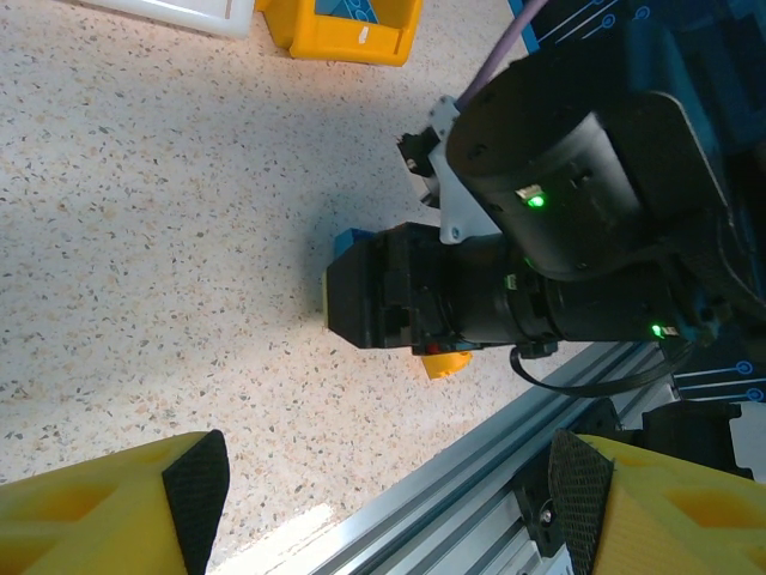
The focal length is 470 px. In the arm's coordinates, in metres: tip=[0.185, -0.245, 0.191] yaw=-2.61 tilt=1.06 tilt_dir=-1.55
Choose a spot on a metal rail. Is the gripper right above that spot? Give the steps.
Metal rail: pixel (479, 491)
Spot straight below the gripper: (141, 467)
Gap right in the image ~ 0.246 m
Gap up in the image ~ -0.012 m
Image right, in the arm's axes = (cos(yaw), sin(yaw)) = (cos(-2.61), sin(-2.61)) = (-0.862, -0.507)
Image up, in the arm's axes = (-sin(yaw), cos(yaw)) = (0.507, -0.862)
Move = gap right * image right + gap up * image up = 0.246 * (-0.862, -0.507) + (-0.012) * (0.507, -0.862) = (-0.218, -0.114) m
Target = tip + move = (0.185, -0.245) + (-0.218, -0.114) = (-0.033, -0.359) m
Length of the move = sqrt((-0.218)**2 + (-0.114)**2) = 0.246 m
Lined up (within 0.02 m)? 0.246 >= 0.02, so no
